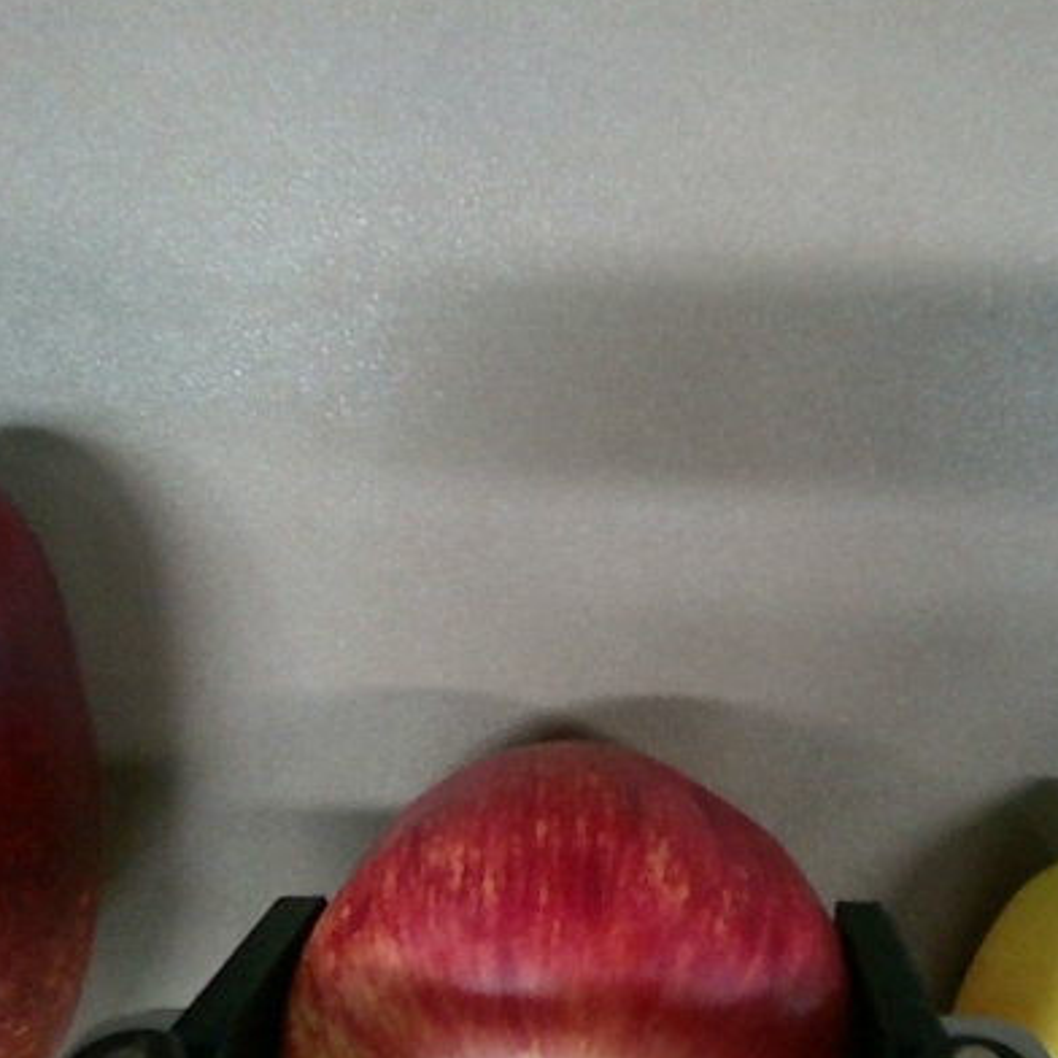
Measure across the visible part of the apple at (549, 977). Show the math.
Actual size: about 6.6 cm
Edges: (295, 977), (846, 977)
Apparent size = 846 - 295 = 551 px
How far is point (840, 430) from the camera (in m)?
0.161
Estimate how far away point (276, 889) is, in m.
0.178
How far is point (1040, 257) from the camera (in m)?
0.156
